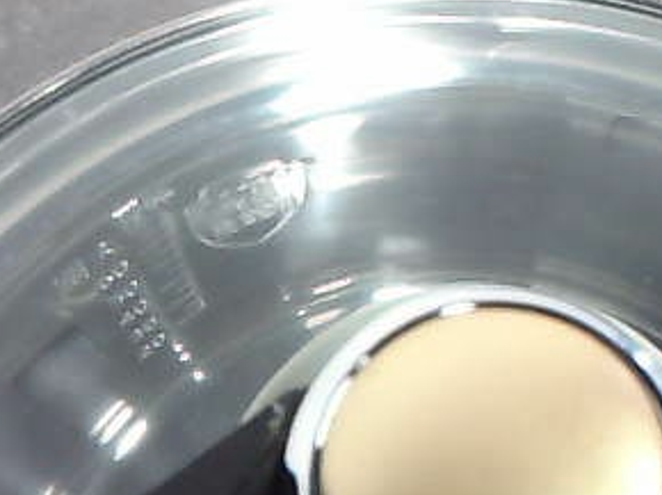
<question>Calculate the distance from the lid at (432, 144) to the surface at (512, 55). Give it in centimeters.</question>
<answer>About 2.3 cm.</answer>
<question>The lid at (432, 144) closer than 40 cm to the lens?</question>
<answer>Yes.</answer>
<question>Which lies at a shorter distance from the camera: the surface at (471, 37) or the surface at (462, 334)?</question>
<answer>Closer: the surface at (462, 334)</answer>
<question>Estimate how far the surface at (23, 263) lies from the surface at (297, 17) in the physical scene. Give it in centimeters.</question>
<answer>6.6 cm or so.</answer>
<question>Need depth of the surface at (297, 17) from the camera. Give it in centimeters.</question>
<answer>I'd say 19.9 cm.</answer>
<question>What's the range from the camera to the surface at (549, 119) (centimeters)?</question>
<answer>The depth is 19.6 cm.</answer>
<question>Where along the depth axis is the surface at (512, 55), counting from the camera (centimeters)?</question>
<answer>It's roughly 19.6 cm from the lens.</answer>
